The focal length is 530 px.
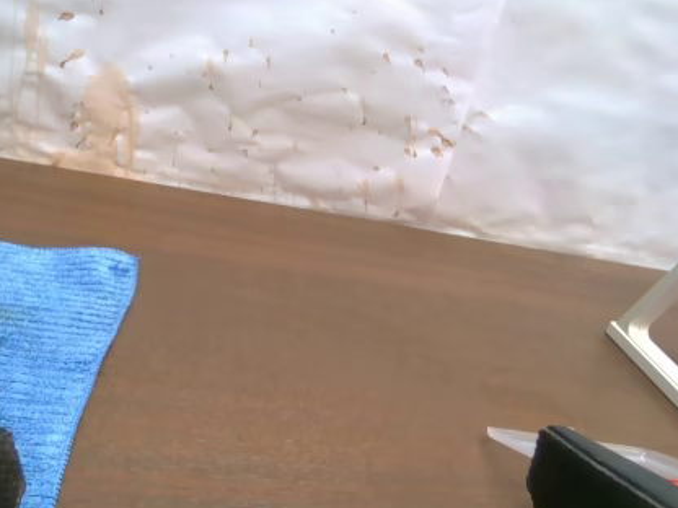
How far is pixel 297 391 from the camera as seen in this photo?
1.165 feet

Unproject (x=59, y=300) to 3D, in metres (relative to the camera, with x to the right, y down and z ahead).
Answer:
(-0.201, 0.033, 0.356)

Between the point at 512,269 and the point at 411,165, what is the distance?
165 millimetres

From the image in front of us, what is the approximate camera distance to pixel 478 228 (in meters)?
0.686

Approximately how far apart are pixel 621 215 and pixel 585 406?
35.9cm

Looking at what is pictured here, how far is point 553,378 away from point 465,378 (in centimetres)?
8.5

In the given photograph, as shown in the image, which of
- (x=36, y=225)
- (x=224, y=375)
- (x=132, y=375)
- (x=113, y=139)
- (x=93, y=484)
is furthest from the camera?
(x=113, y=139)

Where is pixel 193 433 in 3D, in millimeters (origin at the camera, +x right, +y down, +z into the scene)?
(-85, 105, 297)

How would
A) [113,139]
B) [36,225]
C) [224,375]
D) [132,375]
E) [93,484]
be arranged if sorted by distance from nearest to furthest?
[93,484], [132,375], [224,375], [36,225], [113,139]

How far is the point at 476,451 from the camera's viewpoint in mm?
356

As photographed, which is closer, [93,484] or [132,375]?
[93,484]

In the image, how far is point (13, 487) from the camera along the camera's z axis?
3.53 inches

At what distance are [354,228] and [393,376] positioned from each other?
249 mm

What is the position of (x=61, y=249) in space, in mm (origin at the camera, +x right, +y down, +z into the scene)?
(-228, -4, 407)

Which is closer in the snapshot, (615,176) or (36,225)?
(36,225)

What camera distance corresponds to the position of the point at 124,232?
47.0 centimetres

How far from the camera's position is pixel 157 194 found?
558mm

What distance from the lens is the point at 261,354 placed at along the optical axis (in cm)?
37.7

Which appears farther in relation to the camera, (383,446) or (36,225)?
(36,225)

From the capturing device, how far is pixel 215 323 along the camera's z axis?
39.3 centimetres

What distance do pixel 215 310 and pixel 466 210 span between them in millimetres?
377

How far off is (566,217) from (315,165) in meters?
0.324

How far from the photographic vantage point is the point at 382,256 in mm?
570
